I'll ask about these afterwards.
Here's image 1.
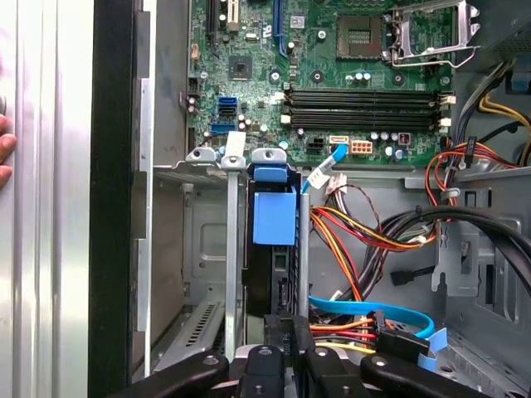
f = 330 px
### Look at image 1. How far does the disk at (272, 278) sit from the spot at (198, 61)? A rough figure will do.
Roughly 9 inches.

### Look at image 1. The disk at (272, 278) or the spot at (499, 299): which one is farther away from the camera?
The spot at (499, 299) is further away.

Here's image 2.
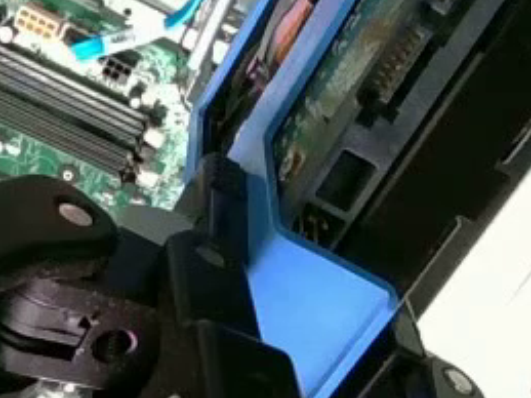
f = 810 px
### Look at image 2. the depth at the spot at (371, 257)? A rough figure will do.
About 5 inches.

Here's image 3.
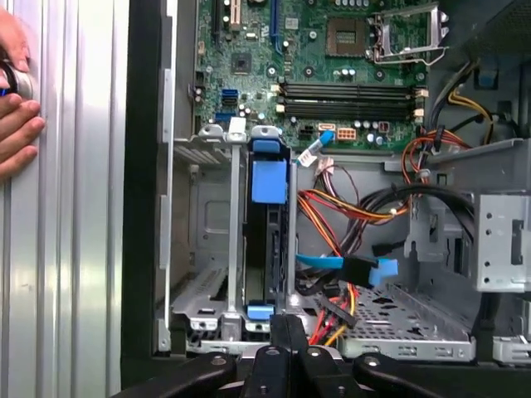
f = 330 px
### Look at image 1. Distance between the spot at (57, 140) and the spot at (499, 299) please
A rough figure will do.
Around 18 inches.

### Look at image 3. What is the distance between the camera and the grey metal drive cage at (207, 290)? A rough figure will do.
The depth is 10 inches.

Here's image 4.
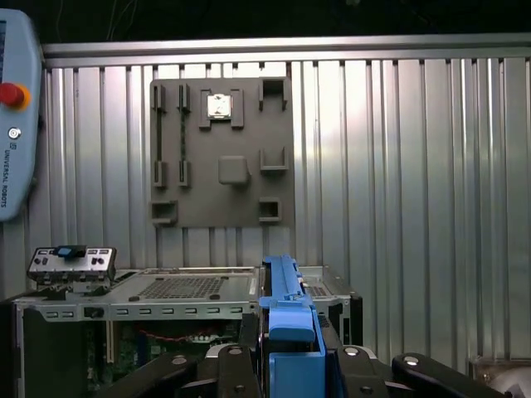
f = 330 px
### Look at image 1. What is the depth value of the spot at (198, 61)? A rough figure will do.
12 inches or so.

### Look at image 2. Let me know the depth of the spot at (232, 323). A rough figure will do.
Estimated at 4 inches.

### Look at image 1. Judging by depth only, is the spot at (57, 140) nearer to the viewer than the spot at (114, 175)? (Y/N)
N

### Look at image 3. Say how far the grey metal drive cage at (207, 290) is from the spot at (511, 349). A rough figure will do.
Approximately 8 inches.

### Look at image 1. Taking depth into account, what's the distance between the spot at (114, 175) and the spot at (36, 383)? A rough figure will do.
Close to 12 inches.

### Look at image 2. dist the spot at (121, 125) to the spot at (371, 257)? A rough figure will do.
Best guess: 11 inches.

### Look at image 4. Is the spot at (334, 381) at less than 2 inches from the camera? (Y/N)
N

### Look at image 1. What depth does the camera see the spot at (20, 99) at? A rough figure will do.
Its depth is about 13 inches.

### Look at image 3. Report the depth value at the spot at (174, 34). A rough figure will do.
The camera is 8 inches from the spot at (174, 34).

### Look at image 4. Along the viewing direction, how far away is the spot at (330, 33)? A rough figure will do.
Around 52 inches.

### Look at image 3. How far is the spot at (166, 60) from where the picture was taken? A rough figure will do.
That's 8 inches.

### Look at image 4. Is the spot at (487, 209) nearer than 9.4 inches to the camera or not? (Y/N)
N

